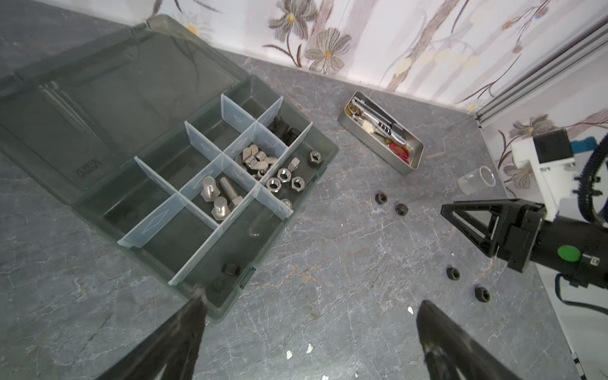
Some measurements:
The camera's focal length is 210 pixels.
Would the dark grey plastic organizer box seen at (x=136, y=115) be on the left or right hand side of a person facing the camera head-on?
right
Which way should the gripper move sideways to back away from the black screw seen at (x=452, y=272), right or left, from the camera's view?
left
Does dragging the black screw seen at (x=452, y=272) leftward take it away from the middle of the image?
no
